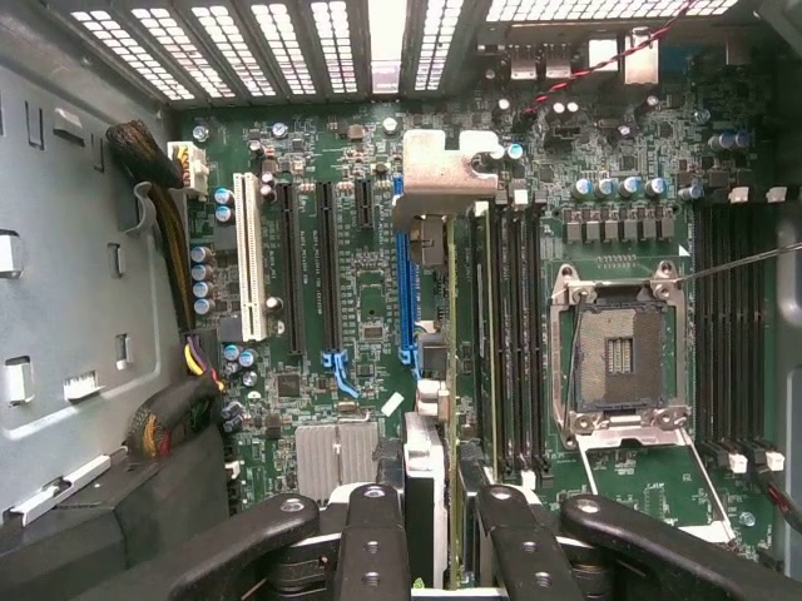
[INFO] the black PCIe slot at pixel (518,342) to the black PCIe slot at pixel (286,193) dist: 14.6 centimetres
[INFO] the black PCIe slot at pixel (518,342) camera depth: 26.8 centimetres
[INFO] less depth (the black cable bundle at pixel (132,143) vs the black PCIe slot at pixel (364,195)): The black cable bundle
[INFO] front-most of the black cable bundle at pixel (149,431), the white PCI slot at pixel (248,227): The black cable bundle
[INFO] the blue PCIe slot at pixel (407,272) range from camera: 26.3 centimetres
